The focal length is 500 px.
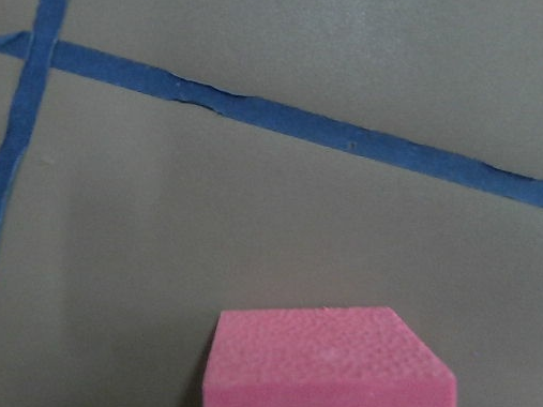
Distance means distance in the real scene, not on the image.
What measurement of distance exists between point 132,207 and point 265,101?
60mm

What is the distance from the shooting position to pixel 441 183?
178 millimetres

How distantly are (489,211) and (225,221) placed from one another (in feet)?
0.312

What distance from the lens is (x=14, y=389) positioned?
17.7 centimetres

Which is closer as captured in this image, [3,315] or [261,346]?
[261,346]

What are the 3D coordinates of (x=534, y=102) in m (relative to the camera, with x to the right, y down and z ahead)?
(0.094, -0.036, 0.177)

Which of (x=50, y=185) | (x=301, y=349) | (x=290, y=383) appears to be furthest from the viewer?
(x=50, y=185)

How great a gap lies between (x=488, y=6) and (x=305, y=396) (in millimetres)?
147

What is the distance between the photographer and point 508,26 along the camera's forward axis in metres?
0.176

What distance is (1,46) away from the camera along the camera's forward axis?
17.0 cm

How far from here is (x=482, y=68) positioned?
0.578ft

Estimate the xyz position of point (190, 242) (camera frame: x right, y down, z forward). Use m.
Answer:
(-0.029, 0.014, 0.176)

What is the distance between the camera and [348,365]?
0.124 m

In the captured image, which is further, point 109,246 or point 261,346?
point 109,246

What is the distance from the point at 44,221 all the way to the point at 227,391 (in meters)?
0.100

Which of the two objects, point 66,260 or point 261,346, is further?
point 66,260

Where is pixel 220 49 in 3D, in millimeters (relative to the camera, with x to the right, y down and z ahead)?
(-18, -54, 172)

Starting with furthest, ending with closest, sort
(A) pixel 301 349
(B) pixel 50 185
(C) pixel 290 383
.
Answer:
(B) pixel 50 185 > (A) pixel 301 349 > (C) pixel 290 383

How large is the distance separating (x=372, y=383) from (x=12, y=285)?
130 mm

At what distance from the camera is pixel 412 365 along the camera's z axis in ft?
0.404

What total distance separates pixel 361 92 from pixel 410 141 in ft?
0.081

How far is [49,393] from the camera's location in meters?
0.177

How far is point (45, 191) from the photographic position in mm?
173
